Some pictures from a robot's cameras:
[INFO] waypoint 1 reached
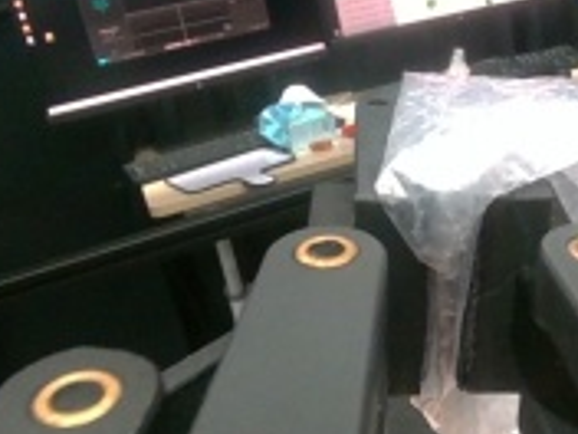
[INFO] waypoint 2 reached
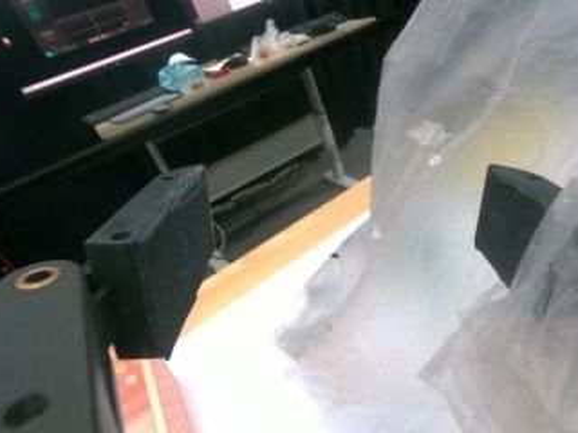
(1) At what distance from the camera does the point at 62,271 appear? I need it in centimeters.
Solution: Estimated at 8 cm.
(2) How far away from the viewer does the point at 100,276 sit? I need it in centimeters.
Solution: Looks like 8 cm.
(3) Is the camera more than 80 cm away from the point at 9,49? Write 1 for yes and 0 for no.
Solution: 1
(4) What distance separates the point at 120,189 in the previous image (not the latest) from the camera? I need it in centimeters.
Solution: I'd estimate 184 cm.
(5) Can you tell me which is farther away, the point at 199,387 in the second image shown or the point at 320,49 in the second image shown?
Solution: The point at 320,49 in the second image shown is the more distant one.
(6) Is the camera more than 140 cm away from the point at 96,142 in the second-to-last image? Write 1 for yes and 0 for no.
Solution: 1
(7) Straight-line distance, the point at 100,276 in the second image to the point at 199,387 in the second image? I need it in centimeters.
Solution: Around 30 cm, point to point.
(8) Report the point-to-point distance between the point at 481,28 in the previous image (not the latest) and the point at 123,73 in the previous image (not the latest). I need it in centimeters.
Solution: About 95 cm, straight-line.
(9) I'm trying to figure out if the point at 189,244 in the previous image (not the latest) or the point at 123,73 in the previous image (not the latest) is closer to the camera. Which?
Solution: That would be the point at 189,244 in the previous image (not the latest).
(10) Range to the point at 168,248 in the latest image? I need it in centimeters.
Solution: I'd say 9 cm.
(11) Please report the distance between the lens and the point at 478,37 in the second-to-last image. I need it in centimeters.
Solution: About 185 cm.
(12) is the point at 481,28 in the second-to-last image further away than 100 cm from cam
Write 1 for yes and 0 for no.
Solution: 1
